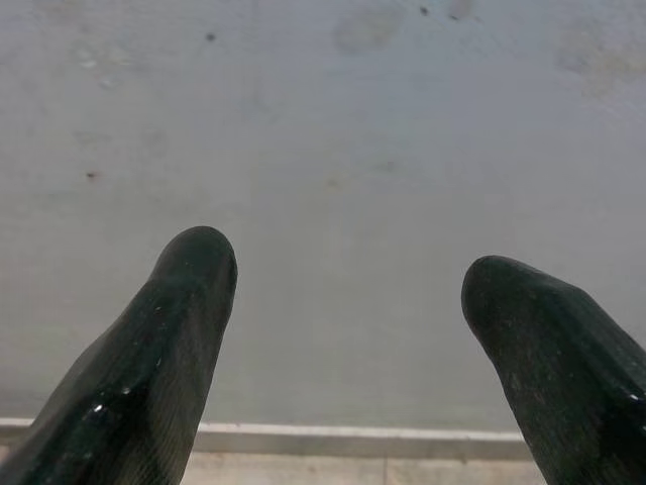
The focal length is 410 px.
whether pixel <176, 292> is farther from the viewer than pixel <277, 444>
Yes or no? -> No
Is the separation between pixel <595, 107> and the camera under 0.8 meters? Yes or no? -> Yes
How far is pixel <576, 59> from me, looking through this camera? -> 0.480 meters
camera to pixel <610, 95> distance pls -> 0.502 meters
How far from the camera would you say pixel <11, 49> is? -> 0.454 meters
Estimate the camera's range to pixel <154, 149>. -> 0.517 meters
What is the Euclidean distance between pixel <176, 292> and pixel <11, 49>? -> 0.550 meters
